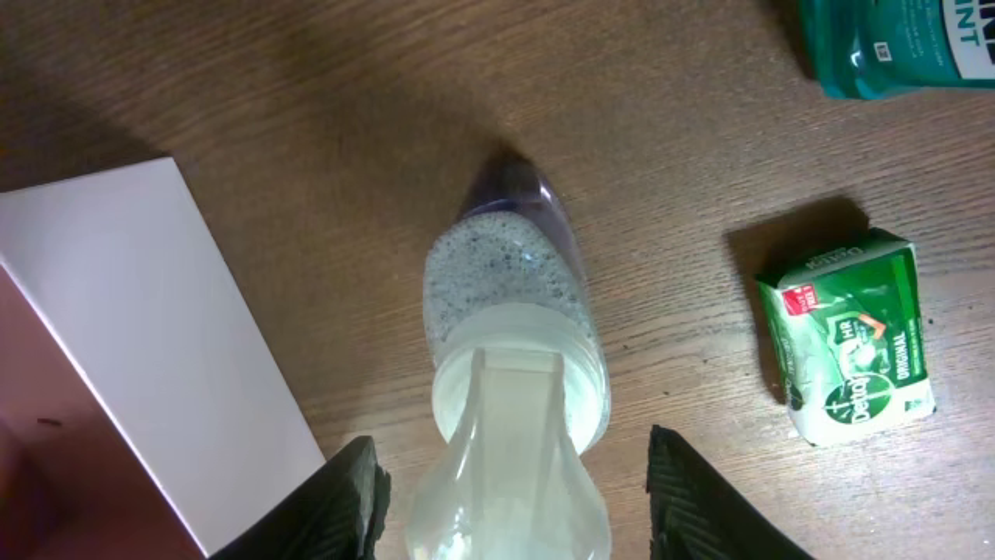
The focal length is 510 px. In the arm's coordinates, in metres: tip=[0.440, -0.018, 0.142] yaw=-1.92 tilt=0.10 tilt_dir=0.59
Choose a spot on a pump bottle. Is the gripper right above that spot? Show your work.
Pump bottle: pixel (506, 296)
Going straight down, the gripper lands at: (492, 464)
Offset right in the picture ≈ 0.000 m
Offset up in the picture ≈ 0.017 m
Picture right, in the arm's axes = (cos(yaw), sin(yaw)) = (cos(-1.92), sin(-1.92)) = (-0.342, -0.940)
Picture up, in the arm's axes = (-sin(yaw), cos(yaw)) = (0.940, -0.342)
Move = offset right * picture right + offset up * picture up = 0.000 * (-0.342, -0.940) + 0.017 * (0.940, -0.342) = (0.016, -0.006) m
New position = tip + move = (0.440, -0.018) + (0.016, -0.006) = (0.456, -0.024) m
Distance to move = sqrt(0.016^2 + (-0.006)^2) = 0.017 m
Lined up (within 0.02 m)? 0.017 < 0.02, so yes
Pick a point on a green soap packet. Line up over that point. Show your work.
Green soap packet: pixel (848, 333)
Going straight down, the gripper lands at: (492, 464)
Offset right in the picture ≈ 0.136 m
Offset up in the picture ≈ -0.027 m (measured parallel to the ground, though from here the point appears above the landing spot)
Picture right, in the arm's axes = (cos(yaw), sin(yaw)) = (cos(-1.92), sin(-1.92)) = (-0.342, -0.940)
Picture up, in the arm's axes = (-sin(yaw), cos(yaw)) = (0.940, -0.342)
Move = offset right * picture right + offset up * picture up = 0.136 * (-0.342, -0.940) + (-0.027) * (0.940, -0.342) = (-0.072, -0.119) m
New position = tip + move = (0.440, -0.018) + (-0.072, -0.119) = (0.368, -0.137) m
Distance to move = sqrt((-0.072)^2 + (-0.119)^2) = 0.139 m
Lined up before the move (within 0.02 m)? 0.139 >= 0.02, so no
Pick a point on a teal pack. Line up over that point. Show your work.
Teal pack: pixel (902, 39)
Going straight down, the gripper lands at: (492, 464)
Offset right in the picture ≈ 0.111 m
Offset up in the picture ≈ 0.080 m
Picture right, in the arm's axes = (cos(yaw), sin(yaw)) = (cos(-1.92), sin(-1.92)) = (-0.342, -0.940)
Picture up, in the arm's axes = (-sin(yaw), cos(yaw)) = (0.940, -0.342)
Move = offset right * picture right + offset up * picture up = 0.111 * (-0.342, -0.940) + 0.080 * (0.940, -0.342) = (0.037, -0.132) m
New position = tip + move = (0.440, -0.018) + (0.037, -0.132) = (0.477, -0.150) m
Distance to move = sqrt(0.037^2 + (-0.132)^2) = 0.137 m
Lined up before the move (within 0.02 m)? 0.137 >= 0.02, so no
